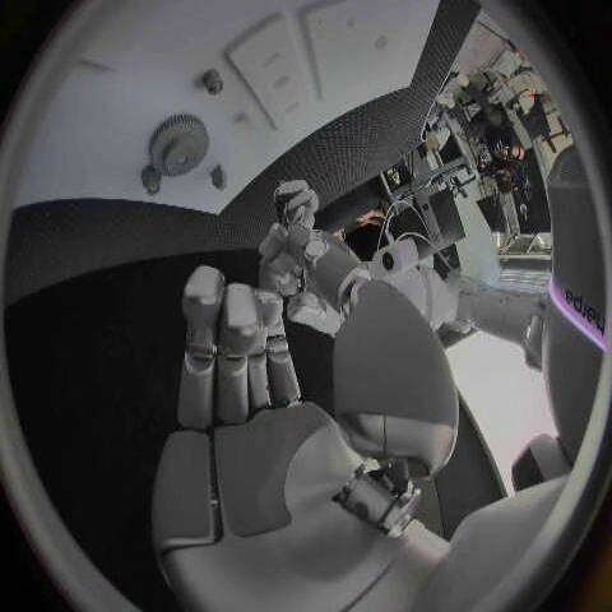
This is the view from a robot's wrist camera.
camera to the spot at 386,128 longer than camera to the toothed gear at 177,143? Yes
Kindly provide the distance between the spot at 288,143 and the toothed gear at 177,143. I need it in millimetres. 167 millimetres
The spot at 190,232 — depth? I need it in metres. 0.28 metres
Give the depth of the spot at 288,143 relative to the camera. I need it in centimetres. 22 centimetres
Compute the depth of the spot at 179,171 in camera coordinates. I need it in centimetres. 13 centimetres
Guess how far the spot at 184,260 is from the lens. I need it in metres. 0.68 metres
